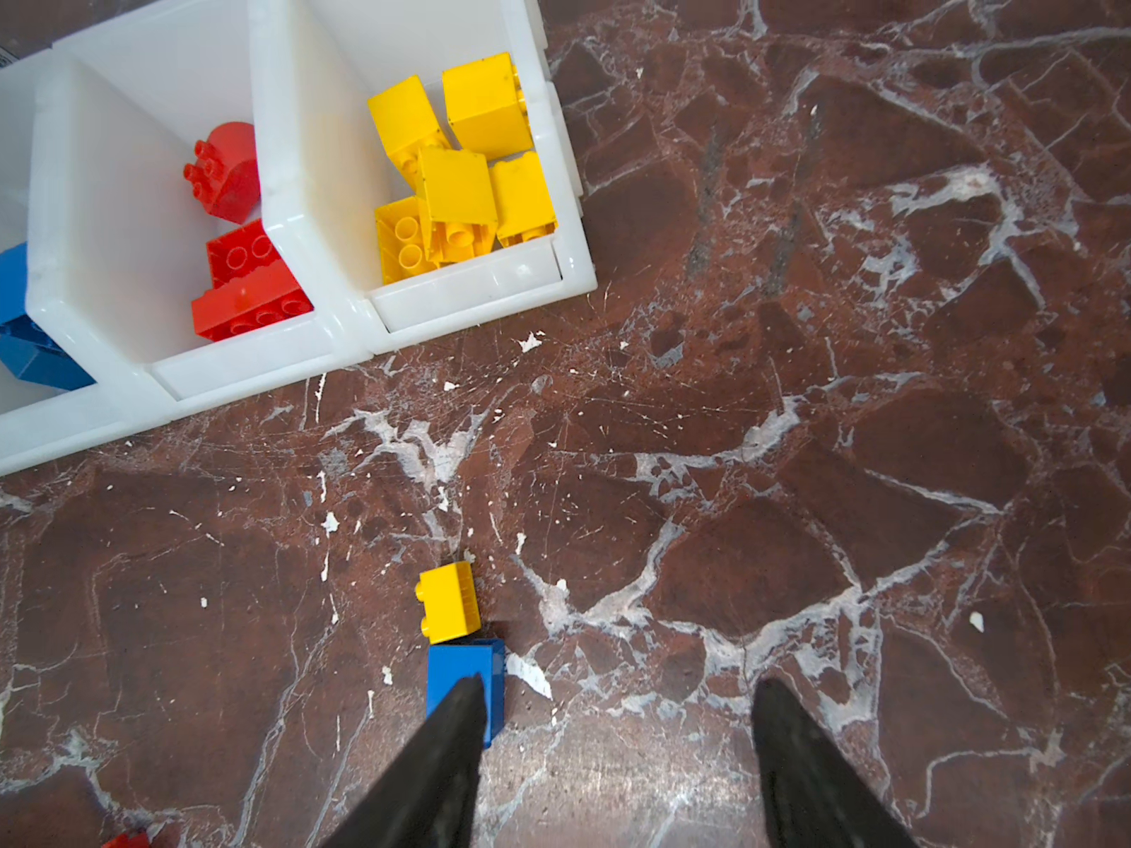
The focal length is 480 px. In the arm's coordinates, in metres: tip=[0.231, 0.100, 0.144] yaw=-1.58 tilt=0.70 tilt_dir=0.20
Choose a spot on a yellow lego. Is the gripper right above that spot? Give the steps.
Yellow lego: pixel (443, 584)
Going straight down, the gripper lands at: (659, 603)
Error right in the picture ≈ -0.101 m
Error up in the picture ≈ 0.010 m
Picture right, in the arm's axes = (cos(yaw), sin(yaw)) = (cos(-1.58), sin(-1.58)) = (-0.009, -1.000)
Picture up, in the arm's axes = (-sin(yaw), cos(yaw)) = (1.000, -0.009)
Move = error right * picture right + error up * picture up = -0.101 * (-0.009, -1.000) + 0.010 * (1.000, -0.009) = (0.011, 0.101) m
New position = tip + move = (0.231, 0.100) + (0.011, 0.101) = (0.242, 0.201) m
Length of the move = sqrt(0.011^2 + 0.101^2) = 0.102 m
Lined up (within 0.02 m)? 0.102 >= 0.02, so no
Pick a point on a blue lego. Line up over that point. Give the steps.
Blue lego: pixel (462, 658)
Going straight down, the gripper lands at: (659, 603)
Error right in the picture ≈ -0.090 m
Error up in the picture ≈ -0.021 m
Picture right, in the arm's axes = (cos(yaw), sin(yaw)) = (cos(-1.58), sin(-1.58)) = (-0.009, -1.000)
Picture up, in the arm's axes = (-sin(yaw), cos(yaw)) = (1.000, -0.009)
Move = error right * picture right + error up * picture up = -0.090 * (-0.009, -1.000) + (-0.021) * (1.000, -0.009) = (-0.020, 0.090) m
New position = tip + move = (0.231, 0.100) + (-0.020, 0.090) = (0.211, 0.190) m
Length of the move = sqrt((-0.020)^2 + 0.090^2) = 0.092 m
Already lined up (within 0.02 m)? 0.092 >= 0.02, so no
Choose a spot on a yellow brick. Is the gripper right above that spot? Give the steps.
Yellow brick: pixel (401, 110)
Going straight down, the gripper lands at: (659, 603)
Error right in the picture ≈ -0.130 m
Error up in the picture ≈ 0.244 m
Picture right, in the arm's axes = (cos(yaw), sin(yaw)) = (cos(-1.58), sin(-1.58)) = (-0.009, -1.000)
Picture up, in the arm's axes = (-sin(yaw), cos(yaw)) = (1.000, -0.009)
Move = error right * picture right + error up * picture up = -0.130 * (-0.009, -1.000) + 0.244 * (1.000, -0.009) = (0.245, 0.128) m
New position = tip + move = (0.231, 0.100) + (0.245, 0.128) = (0.476, 0.228) m
Length of the move = sqrt(0.245^2 + 0.128^2) = 0.276 m
Lined up (within 0.02 m)? 0.276 >= 0.02, so no
